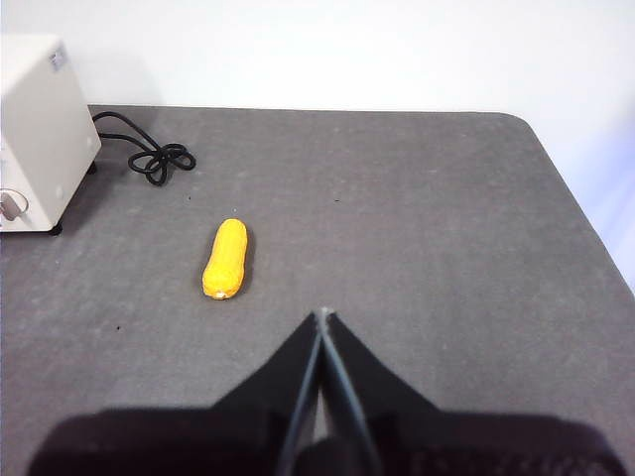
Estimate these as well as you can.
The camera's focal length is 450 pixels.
The yellow corn cob at 226,259 or the spot at 358,409, farther from camera? Answer: The yellow corn cob at 226,259
Along the viewing direction, how far away is the spot at 266,323? Answer: 51.5 centimeters
how far the spot at 32,167 from the yellow corn cob at 226,259 Answer: 25.2 centimeters
What distance is the spot at 248,354 from the camera at? Answer: 48.5 centimeters
Is the gap between the camera and the spot at 3,114 smaller than 74 centimeters? Answer: Yes
Report the depth value at the spot at 32,167. Answer: 52.9 centimeters
